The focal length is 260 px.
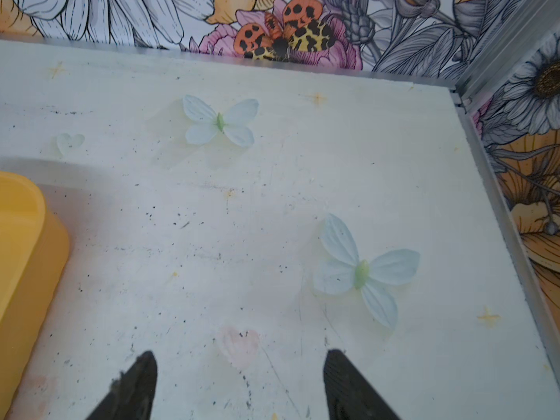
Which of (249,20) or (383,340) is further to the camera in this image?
(249,20)

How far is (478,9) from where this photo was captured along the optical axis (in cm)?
40.2

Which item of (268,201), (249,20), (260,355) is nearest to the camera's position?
(260,355)

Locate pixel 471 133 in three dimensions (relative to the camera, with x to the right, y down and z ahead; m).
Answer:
(0.274, -0.105, 0.429)

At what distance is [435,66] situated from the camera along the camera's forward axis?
1.525 feet

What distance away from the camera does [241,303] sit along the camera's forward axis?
0.249 m

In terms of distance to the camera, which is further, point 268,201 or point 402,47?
point 402,47

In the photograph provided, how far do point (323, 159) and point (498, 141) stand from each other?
29.2cm

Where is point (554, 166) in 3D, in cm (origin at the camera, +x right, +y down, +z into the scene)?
(33.2, -5.1, 37.7)

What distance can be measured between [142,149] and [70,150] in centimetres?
8.8

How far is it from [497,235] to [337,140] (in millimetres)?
209

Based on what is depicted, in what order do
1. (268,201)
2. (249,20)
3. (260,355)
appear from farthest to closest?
(249,20)
(268,201)
(260,355)

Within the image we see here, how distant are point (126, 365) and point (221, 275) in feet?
0.348

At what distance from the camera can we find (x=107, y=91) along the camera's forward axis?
1.125ft

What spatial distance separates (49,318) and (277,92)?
1.215ft

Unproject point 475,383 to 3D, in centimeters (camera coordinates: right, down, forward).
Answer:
(17.1, 14.3, 26.4)

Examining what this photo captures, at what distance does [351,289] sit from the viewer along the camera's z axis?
0.910 feet

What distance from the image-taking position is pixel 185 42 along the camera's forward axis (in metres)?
0.409

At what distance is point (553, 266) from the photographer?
0.368m

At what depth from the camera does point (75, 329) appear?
0.209m

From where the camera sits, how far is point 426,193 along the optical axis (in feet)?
1.161

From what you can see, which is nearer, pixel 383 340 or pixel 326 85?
pixel 383 340

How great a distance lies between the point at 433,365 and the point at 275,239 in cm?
17.7
